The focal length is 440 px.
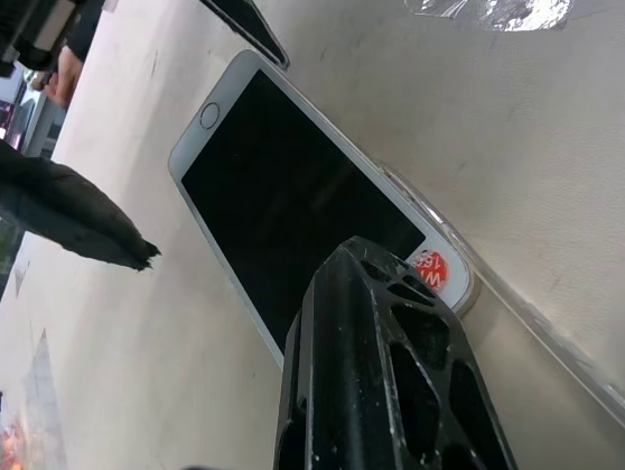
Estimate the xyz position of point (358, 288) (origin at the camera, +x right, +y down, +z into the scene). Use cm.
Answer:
(0.8, 0.9, 7.2)

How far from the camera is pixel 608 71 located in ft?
0.296

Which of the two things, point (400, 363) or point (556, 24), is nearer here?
point (400, 363)

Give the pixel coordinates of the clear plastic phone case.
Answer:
(550, 344)

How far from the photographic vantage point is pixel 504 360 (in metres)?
0.093

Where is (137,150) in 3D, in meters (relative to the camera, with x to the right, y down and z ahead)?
(-0.126, -0.060, 0.322)

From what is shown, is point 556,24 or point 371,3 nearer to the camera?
point 556,24

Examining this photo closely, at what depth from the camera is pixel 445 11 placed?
12.6cm

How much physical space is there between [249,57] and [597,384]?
162 millimetres

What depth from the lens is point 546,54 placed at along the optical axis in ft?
0.332

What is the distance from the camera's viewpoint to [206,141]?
0.618ft

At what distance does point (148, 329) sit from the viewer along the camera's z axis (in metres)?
0.219

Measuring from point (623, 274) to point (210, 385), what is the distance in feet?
0.450

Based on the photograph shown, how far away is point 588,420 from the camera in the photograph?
0.078 m

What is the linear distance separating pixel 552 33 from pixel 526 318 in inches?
2.59

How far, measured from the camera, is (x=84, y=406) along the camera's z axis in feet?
0.862

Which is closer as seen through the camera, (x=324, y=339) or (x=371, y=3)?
(x=324, y=339)
